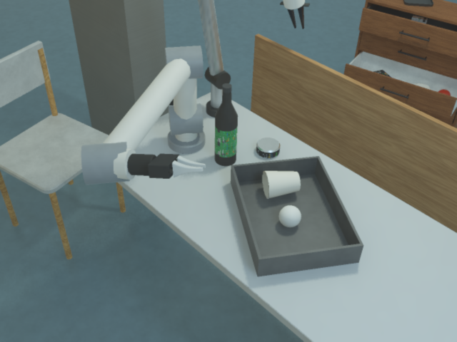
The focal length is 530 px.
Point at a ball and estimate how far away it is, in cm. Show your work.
Location: (290, 216)
Opposite edges: (279, 216), (300, 216)
Size in pixels = 300 − 279 = 21 px
Real size ≈ 6.4 cm
Distance = focal length × real size / size in pixels = 530 × 6.4 / 21 = 161.5 cm
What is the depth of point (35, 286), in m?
2.41
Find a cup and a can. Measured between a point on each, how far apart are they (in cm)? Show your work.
Cup: at (280, 183), depth ≈ 166.8 cm
Can: at (268, 147), depth ≈ 186.8 cm
Difference in the image plane ≈ 12.3 cm
Depth difference = 186.8 − 166.8 = 20.0 cm
Straight-line distance = √(difference in the image plane² + depth difference²) = √(12.3² + 20.0²) = 23.5 cm
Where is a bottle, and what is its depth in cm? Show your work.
Location: (226, 130)
Opposite edges: (215, 124), (237, 124)
Size in pixels = 237 − 215 = 22 px
Real size ≈ 7.3 cm
Distance = focal length × real size / size in pixels = 530 × 7.3 / 22 = 175.9 cm
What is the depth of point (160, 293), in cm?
239.7
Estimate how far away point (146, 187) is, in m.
1.75
